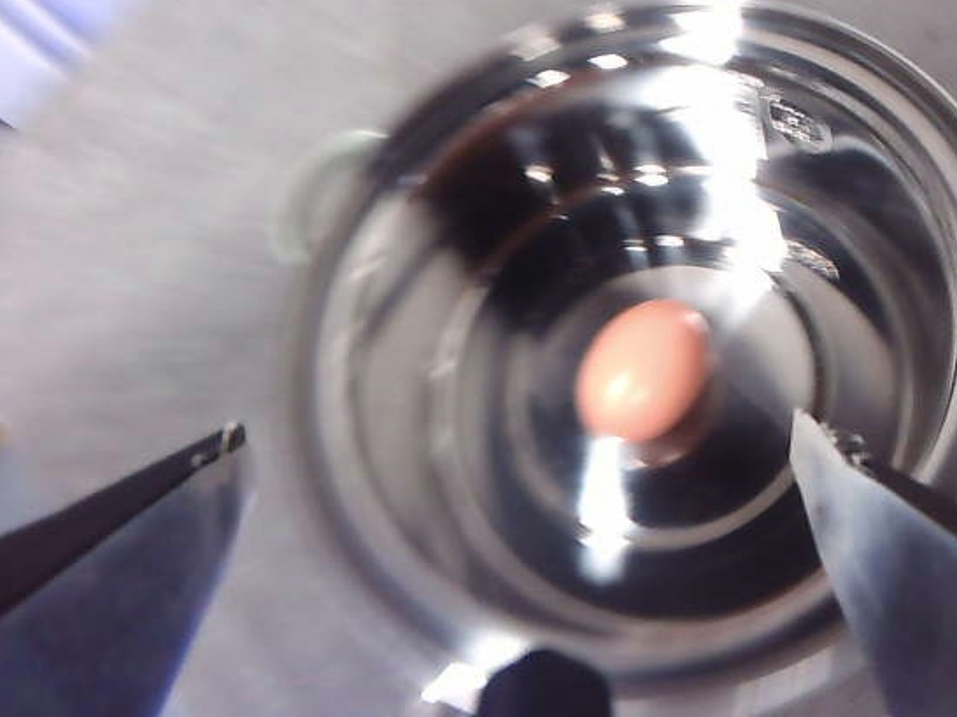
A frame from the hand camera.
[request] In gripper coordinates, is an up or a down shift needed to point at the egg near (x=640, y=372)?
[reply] down
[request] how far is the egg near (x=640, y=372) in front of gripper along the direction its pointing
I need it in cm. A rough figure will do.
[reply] 14 cm
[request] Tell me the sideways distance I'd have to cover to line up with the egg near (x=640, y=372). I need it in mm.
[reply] 40 mm right
